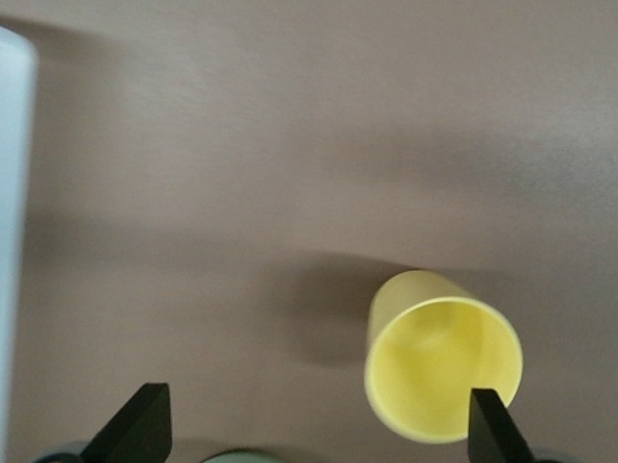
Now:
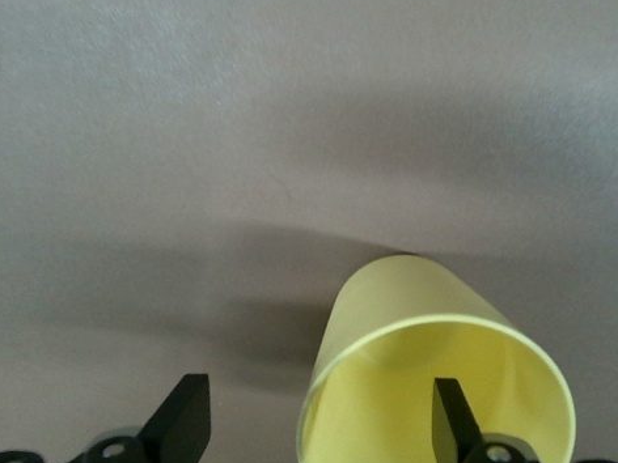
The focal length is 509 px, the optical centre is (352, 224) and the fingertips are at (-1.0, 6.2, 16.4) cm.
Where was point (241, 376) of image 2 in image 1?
[298, 349]
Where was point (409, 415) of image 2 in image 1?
[421, 368]
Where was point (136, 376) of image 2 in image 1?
[225, 349]
